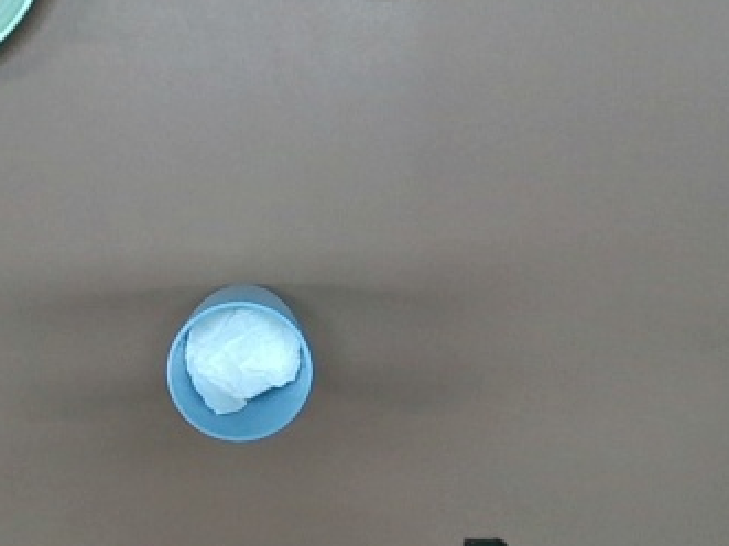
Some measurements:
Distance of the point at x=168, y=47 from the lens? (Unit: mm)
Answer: 521 millimetres
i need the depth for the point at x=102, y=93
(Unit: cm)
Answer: 52.2 centimetres
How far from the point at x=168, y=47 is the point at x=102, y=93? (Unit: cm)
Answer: 5.1 centimetres
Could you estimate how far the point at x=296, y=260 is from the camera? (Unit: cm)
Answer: 55.8 centimetres
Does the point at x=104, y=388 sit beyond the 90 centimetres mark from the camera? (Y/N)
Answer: N
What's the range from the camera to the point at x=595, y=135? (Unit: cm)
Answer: 56.5 centimetres
